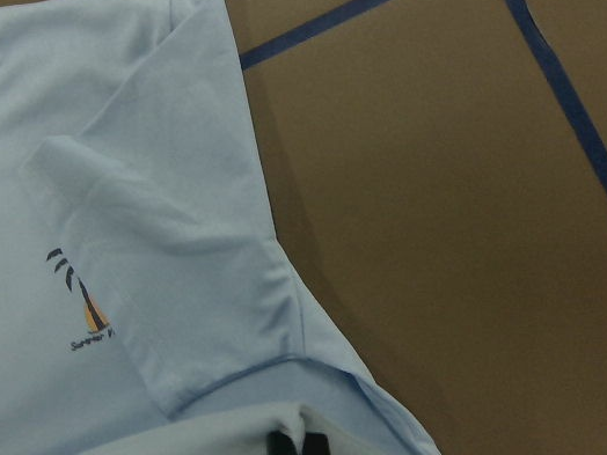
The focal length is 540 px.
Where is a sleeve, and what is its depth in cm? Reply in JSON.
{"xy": [151, 197], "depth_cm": 32.3}
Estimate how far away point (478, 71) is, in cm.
29.1
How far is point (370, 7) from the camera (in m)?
0.309
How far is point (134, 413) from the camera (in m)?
0.310
